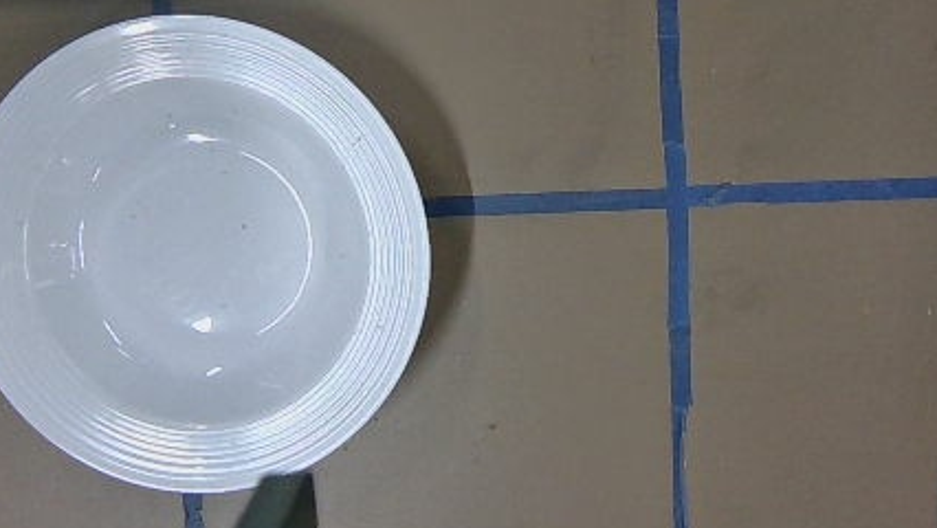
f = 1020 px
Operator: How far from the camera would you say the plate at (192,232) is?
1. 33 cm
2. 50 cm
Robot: 2. 50 cm
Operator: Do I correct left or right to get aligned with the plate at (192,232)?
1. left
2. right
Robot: 1. left
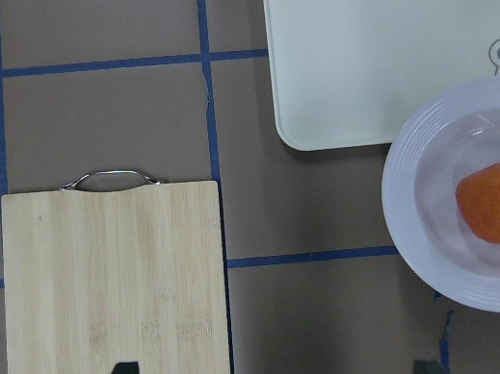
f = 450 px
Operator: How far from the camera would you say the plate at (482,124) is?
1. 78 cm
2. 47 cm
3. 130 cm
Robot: 2. 47 cm
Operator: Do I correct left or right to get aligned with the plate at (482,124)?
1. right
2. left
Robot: 1. right
